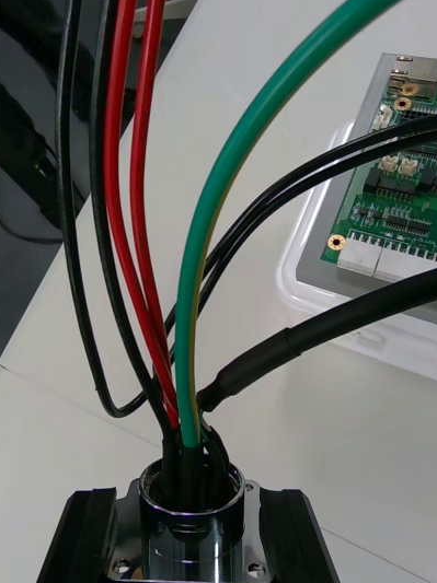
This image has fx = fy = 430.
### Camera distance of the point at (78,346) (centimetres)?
40.6cm.

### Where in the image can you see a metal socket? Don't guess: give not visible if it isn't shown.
(191,558)

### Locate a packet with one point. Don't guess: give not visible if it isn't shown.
not visible

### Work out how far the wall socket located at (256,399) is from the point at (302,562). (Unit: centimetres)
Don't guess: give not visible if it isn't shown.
not visible

